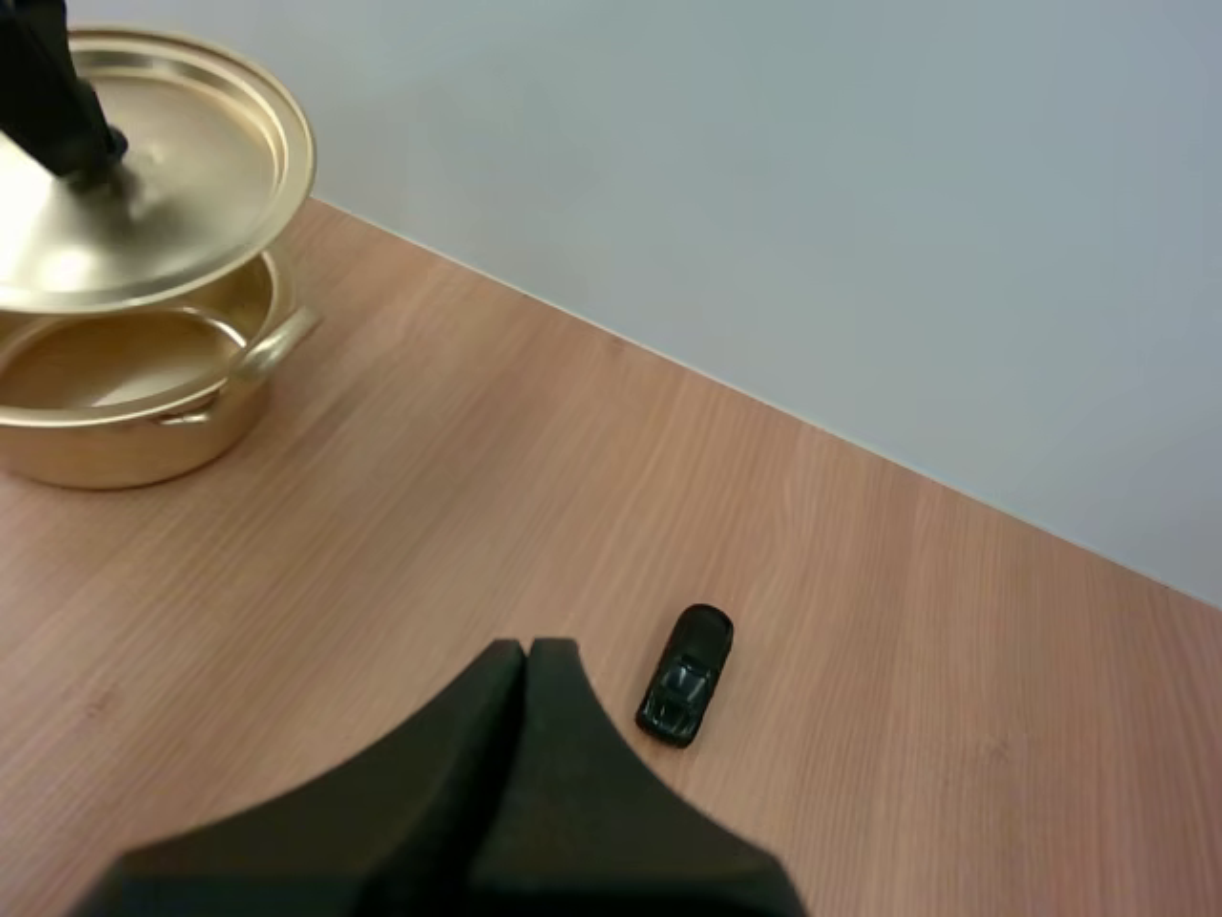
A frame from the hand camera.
**Longest visible extent of the small black toy car?**
~6.4 cm

**How wide is the small black toy car where the fingers would close on it?**
~2.7 cm

